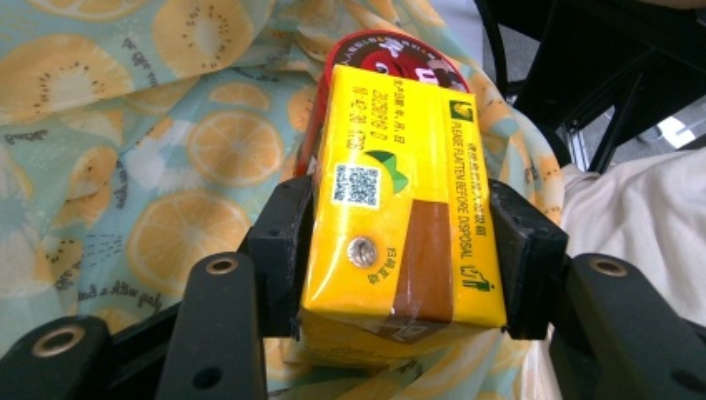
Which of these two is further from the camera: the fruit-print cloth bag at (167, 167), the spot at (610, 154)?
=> Of the pair the fruit-print cloth bag at (167, 167) and the spot at (610, 154), the one farther out is the spot at (610, 154).
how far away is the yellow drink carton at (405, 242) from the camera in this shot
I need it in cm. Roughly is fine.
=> The yellow drink carton at (405, 242) appears at a camera distance of 8cm.
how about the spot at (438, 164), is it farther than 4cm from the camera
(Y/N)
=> Y.
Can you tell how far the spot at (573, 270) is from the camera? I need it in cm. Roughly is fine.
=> From where the picture was taken, the spot at (573, 270) is about 7cm away.
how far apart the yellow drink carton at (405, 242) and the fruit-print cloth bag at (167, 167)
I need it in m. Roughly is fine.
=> Measured point to point, the yellow drink carton at (405, 242) and the fruit-print cloth bag at (167, 167) are 0.15m apart.
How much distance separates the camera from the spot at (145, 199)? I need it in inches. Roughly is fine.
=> The distance between the lens and the spot at (145, 199) is 7in.
